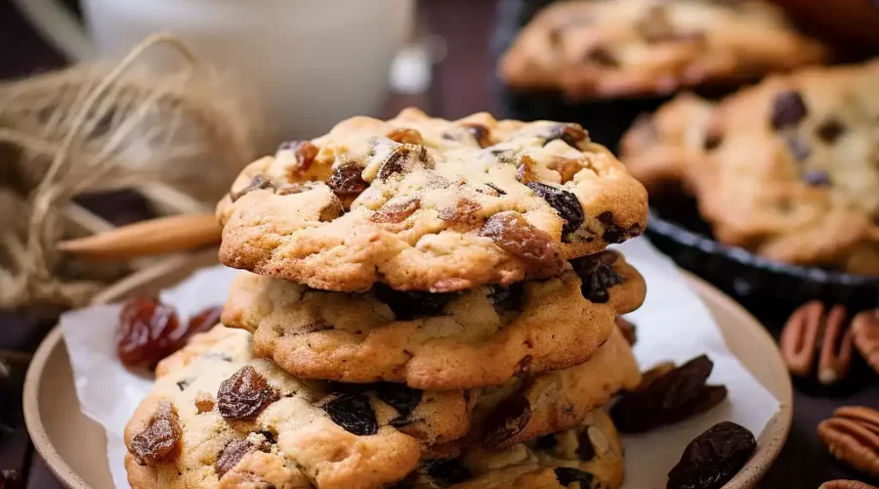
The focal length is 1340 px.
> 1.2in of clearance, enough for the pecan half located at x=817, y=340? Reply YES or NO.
YES
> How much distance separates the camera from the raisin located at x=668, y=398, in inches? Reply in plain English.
Relative to the camera, the raisin located at x=668, y=398 sits at a depth of 10.1in.
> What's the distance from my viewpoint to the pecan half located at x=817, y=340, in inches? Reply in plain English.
Along the camera's viewing axis, the pecan half located at x=817, y=340 is 11.9in out.
